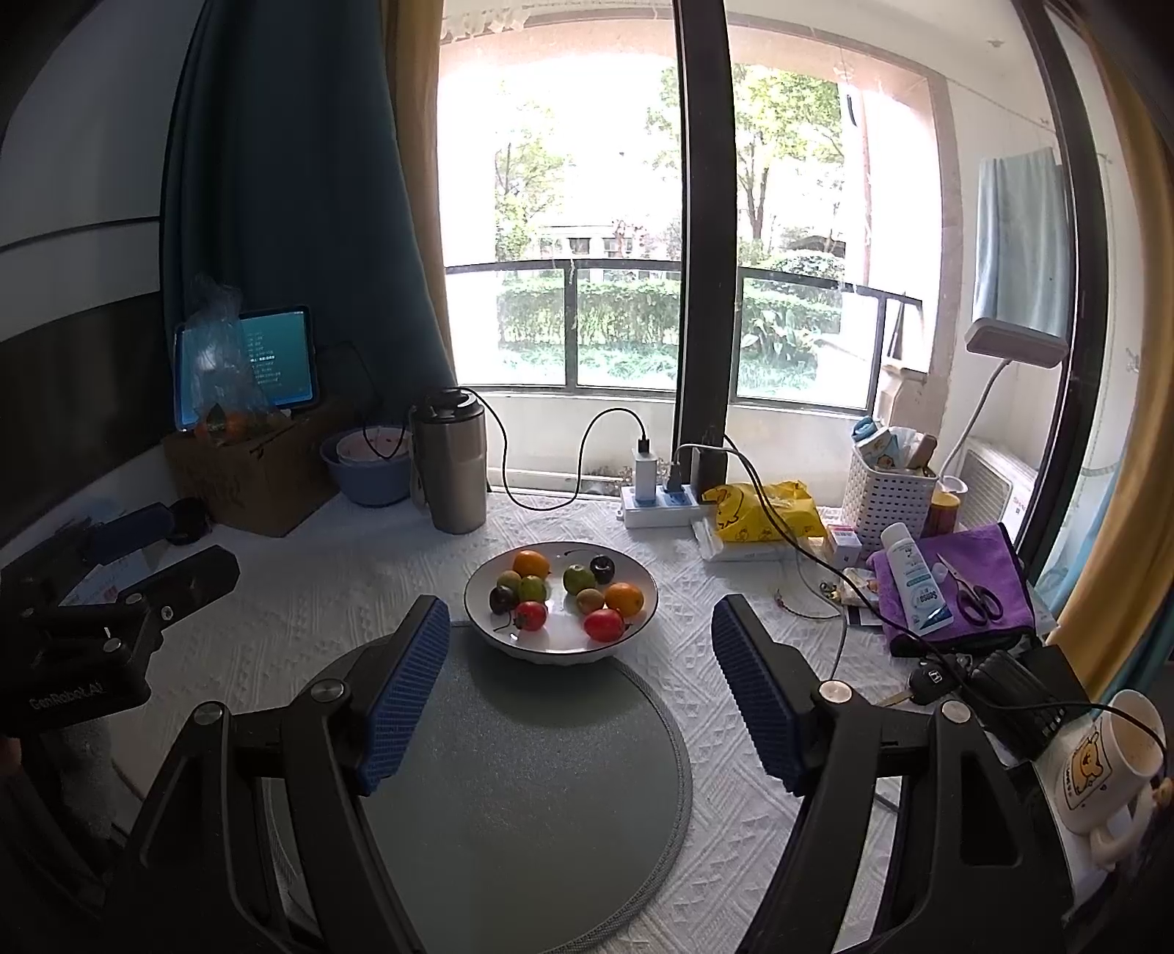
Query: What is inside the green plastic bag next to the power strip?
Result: That bag is yellow, not green, and its contents aren't visible.
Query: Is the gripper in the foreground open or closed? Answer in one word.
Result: Open
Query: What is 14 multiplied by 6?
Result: 84
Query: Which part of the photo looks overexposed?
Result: The view through the window
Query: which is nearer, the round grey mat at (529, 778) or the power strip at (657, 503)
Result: the round grey mat
